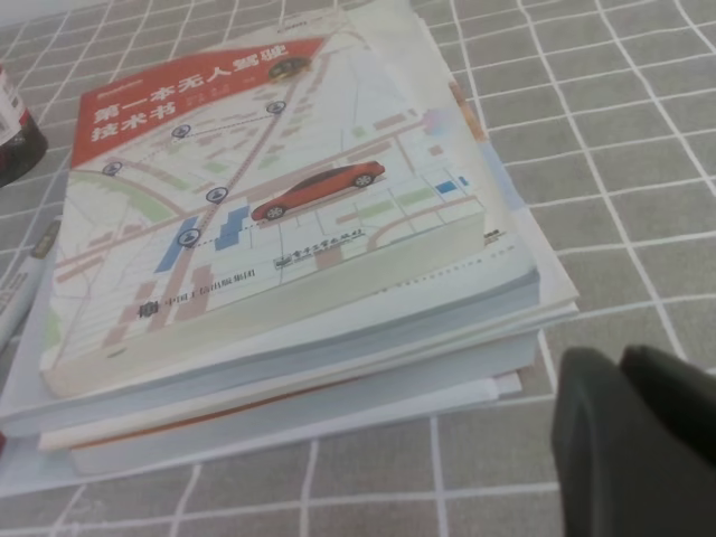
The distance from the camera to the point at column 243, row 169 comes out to 31.9 cm.
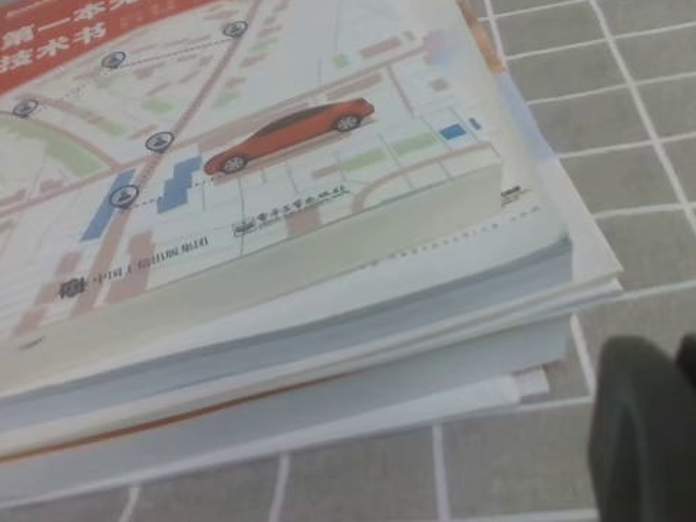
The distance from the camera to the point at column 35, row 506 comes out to 27.2 cm.
